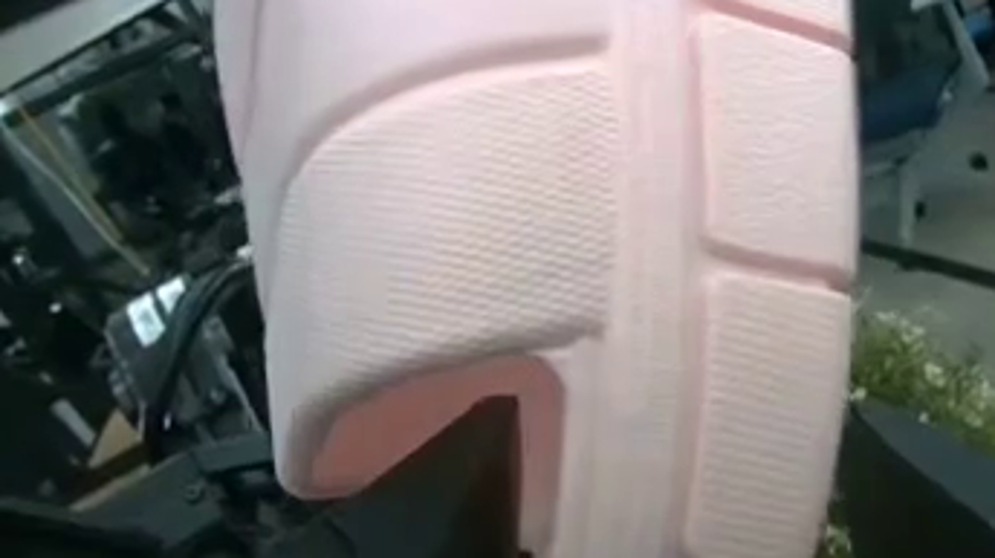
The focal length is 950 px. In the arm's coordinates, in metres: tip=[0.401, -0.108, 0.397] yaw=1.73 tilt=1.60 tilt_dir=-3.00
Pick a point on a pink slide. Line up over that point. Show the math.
Pink slide: pixel (533, 7)
Spot straight below the gripper: (707, 437)
Gap right in the picture ~ 0.003 m
Gap up in the picture ~ -0.006 m (measured parallel to the ground, though from here the point appears above the landing spot)
Picture right, in the arm's axes = (cos(yaw), sin(yaw)) = (cos(1.73), sin(1.73)) = (-0.159, 0.987)
Picture up, in the arm's axes = (-sin(yaw), cos(yaw)) = (-0.987, -0.159)
Move = gap right * picture right + gap up * picture up = 0.003 * (-0.159, 0.987) + (-0.006) * (-0.987, -0.159) = (0.005, 0.004) m
New position = tip + move = (0.401, -0.108) + (0.005, 0.004) = (0.406, -0.104) m
Distance to move = sqrt(0.005**2 + 0.004**2) = 0.006 m
Lined up before moving (within 0.02 m)? 0.006 < 0.02, so yes
